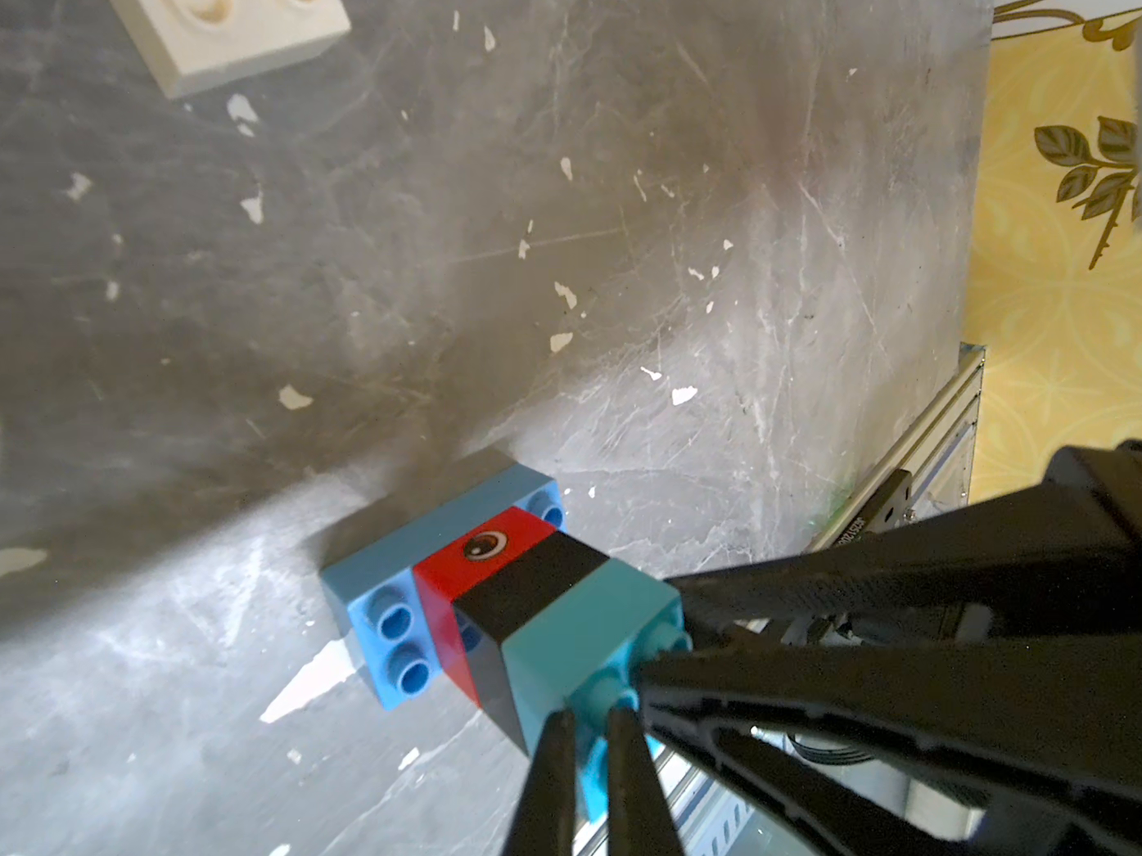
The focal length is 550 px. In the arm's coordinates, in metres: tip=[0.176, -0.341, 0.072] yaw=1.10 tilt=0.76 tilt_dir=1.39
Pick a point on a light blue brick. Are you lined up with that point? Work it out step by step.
Light blue brick: at (370, 583)
Spot straight below the gripper: (505, 673)
Offset right in the picture ≈ -0.012 m
Offset up in the picture ≈ 0.008 m
Picture right, in the arm's axes = (cos(yaw), sin(yaw)) = (cos(1.10), sin(1.10)) = (0.454, 0.891)
Picture up, in the arm's axes = (-sin(yaw), cos(yaw)) = (-0.891, 0.454)
Move = offset right · picture right + offset up · picture up = -0.012 · (0.454, 0.891) + 0.008 · (-0.891, 0.454) = (-0.013, -0.007) m
Target = tip + move = (0.176, -0.341) + (-0.013, -0.007) = (0.163, -0.348) m
Distance to move = √((-0.013)² + (-0.007)²) = 0.015 m
Lined up (within 0.02 m)? 0.015 < 0.02, so yes
